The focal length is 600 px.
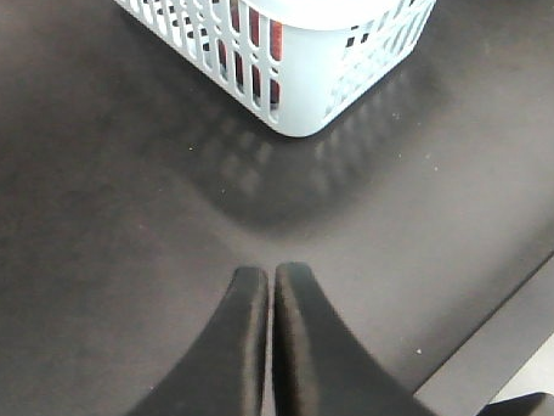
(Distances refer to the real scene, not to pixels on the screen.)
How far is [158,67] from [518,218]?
0.914 ft

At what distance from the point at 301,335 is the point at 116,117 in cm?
36.8

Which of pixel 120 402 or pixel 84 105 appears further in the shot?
pixel 84 105

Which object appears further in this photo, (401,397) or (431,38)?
(431,38)

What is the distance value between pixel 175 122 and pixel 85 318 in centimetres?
14.8

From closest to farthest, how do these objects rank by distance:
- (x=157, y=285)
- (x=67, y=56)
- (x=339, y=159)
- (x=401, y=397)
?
(x=401, y=397), (x=157, y=285), (x=339, y=159), (x=67, y=56)

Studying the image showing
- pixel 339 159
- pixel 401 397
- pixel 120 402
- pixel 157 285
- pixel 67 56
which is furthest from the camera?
pixel 67 56

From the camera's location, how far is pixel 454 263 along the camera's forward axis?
387 mm

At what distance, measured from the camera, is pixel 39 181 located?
40.0 centimetres

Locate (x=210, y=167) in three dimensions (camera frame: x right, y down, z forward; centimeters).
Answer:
(-4.5, -2.8, 41.2)

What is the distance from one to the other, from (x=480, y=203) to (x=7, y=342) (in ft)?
1.001

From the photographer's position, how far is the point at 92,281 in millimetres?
369

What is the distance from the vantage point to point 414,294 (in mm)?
376

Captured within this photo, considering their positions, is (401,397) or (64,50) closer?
(401,397)

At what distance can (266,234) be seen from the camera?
0.391 metres

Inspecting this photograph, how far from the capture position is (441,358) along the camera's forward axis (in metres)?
0.358

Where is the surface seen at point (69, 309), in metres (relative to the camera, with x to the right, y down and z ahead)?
(-0.121, 0.059, 0.360)

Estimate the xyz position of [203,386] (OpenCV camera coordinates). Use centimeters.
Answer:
(-0.9, 2.2, 7.7)

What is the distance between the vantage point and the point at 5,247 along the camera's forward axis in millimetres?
377

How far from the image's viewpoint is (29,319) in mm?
356

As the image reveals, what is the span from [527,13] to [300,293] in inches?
19.12

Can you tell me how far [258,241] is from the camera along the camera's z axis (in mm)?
388

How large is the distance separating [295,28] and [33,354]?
232 millimetres
